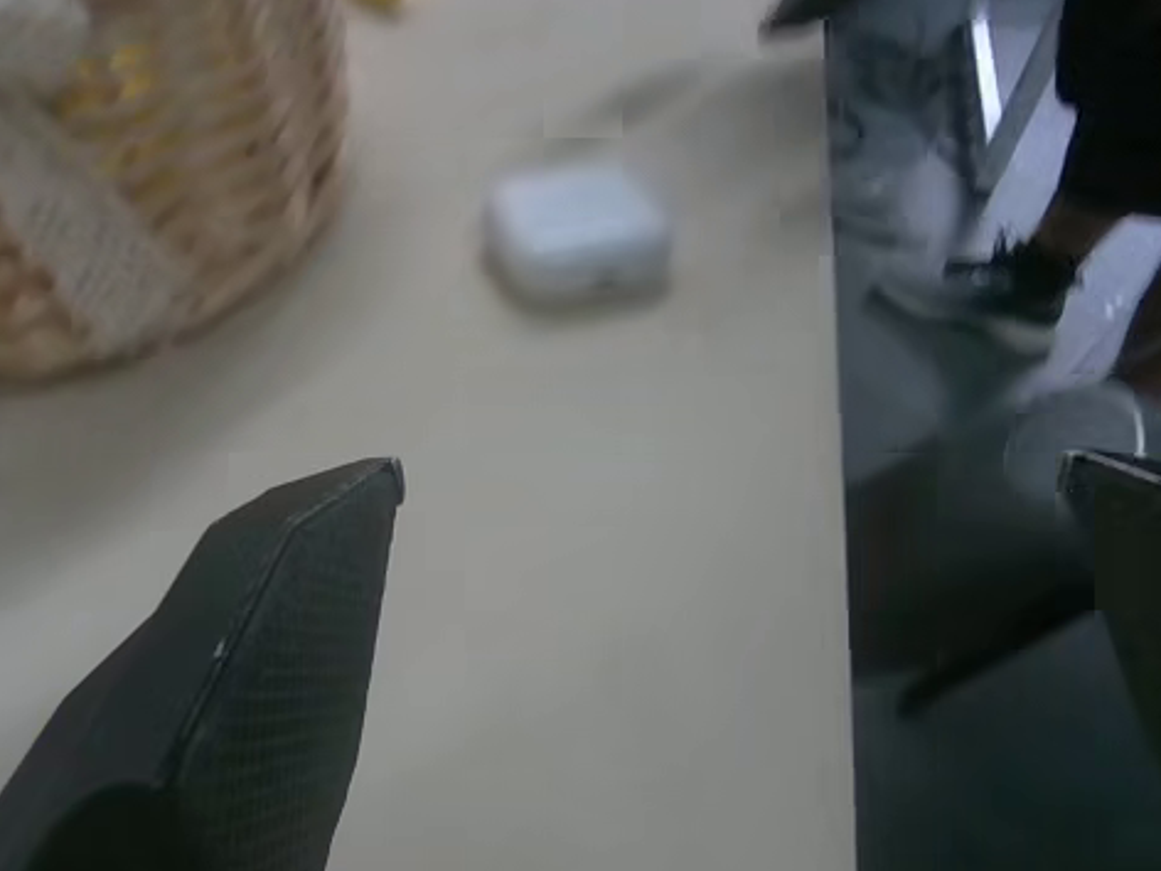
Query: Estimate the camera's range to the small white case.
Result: 29.2 centimetres.
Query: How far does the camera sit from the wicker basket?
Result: 18.1 centimetres.
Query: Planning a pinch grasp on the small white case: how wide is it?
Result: 5.5 centimetres.
